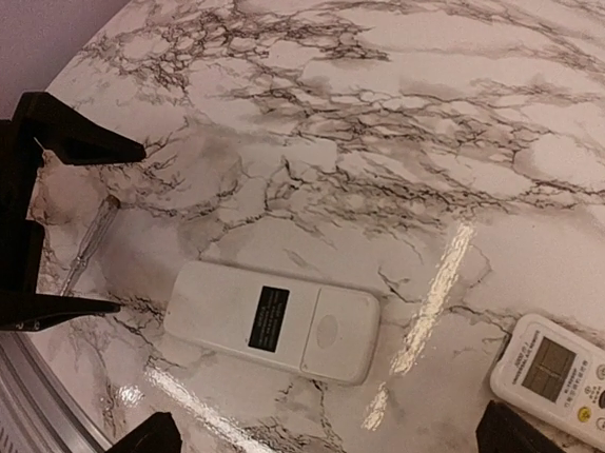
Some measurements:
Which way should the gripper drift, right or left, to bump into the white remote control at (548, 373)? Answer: right
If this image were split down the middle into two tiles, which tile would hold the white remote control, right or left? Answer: right
